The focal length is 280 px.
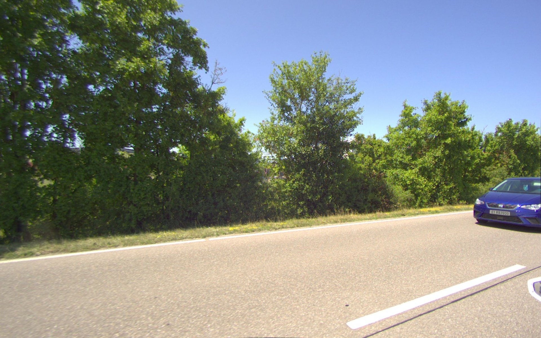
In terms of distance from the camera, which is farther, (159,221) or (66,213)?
(159,221)

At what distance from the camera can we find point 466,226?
7827 mm

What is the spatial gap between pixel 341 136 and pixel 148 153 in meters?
6.88

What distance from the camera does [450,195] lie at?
14781 mm

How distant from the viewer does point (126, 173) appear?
7.29 m

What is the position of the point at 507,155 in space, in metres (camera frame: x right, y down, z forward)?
(16.90, -1.06, 19.98)

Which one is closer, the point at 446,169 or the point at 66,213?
the point at 66,213

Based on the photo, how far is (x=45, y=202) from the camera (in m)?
6.42

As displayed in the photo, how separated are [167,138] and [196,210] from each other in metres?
2.19

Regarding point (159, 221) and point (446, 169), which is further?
point (446, 169)

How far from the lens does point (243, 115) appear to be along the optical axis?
488 inches

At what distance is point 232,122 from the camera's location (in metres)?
10.7

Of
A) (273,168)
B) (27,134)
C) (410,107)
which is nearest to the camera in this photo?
(27,134)

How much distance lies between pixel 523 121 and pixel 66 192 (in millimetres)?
25863

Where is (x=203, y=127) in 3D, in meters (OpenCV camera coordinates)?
(-2.08, -1.27, 8.41)

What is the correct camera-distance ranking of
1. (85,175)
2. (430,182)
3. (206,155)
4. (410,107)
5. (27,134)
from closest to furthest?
(27,134), (85,175), (206,155), (430,182), (410,107)

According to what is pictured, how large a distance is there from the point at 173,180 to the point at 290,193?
448 centimetres

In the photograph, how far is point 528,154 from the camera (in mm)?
20423

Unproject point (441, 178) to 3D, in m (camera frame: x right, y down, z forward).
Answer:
(8.88, 0.35, 14.63)

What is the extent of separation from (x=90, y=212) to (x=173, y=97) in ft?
12.2

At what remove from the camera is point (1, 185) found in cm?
605

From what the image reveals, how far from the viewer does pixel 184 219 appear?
8.24 m

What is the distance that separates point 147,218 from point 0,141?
3.56 m
